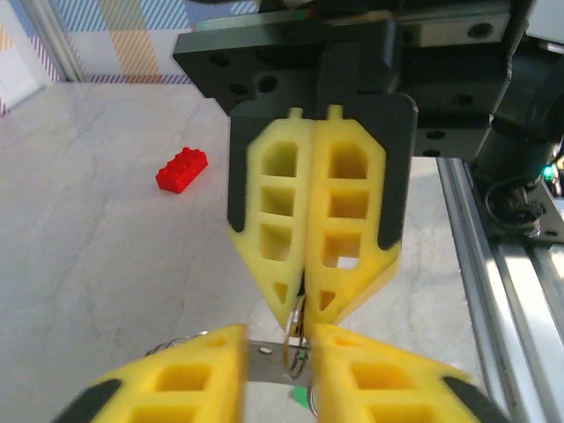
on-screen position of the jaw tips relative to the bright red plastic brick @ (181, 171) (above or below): below
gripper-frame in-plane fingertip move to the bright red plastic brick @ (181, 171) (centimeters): left: 11.3, then down: 6.3
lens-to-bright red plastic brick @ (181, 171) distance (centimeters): 40.9
